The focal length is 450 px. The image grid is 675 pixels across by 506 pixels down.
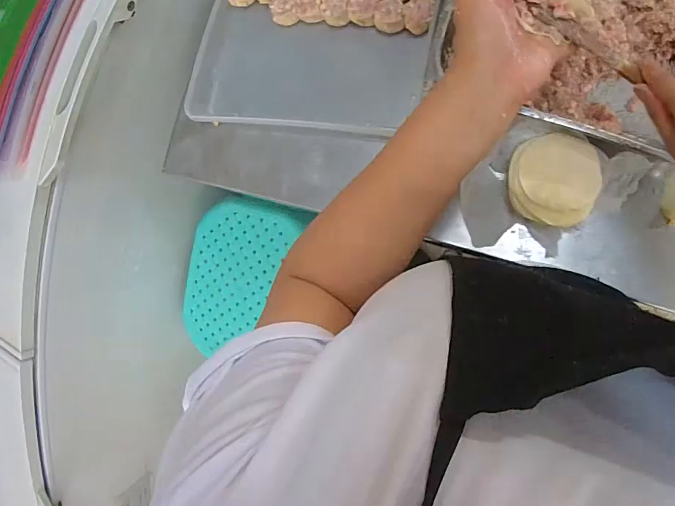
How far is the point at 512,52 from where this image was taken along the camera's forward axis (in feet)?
0.88

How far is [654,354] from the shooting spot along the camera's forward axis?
198 millimetres

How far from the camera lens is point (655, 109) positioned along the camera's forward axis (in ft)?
0.86

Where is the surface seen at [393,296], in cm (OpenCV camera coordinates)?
(3.1, 2.4, 24.5)

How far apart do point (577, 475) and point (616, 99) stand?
43.7 cm

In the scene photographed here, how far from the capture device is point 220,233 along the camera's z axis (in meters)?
0.85

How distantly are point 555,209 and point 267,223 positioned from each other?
0.54 meters

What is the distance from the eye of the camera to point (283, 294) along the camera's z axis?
339mm

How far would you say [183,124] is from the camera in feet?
1.92

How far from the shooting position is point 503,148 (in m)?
0.43

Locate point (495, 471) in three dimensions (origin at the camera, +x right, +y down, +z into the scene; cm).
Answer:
(6.2, 9.2, 16.2)

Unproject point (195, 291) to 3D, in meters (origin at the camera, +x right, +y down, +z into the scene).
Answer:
(-0.289, 0.070, 0.869)

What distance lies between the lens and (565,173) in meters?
0.40

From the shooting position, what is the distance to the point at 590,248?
0.44 m
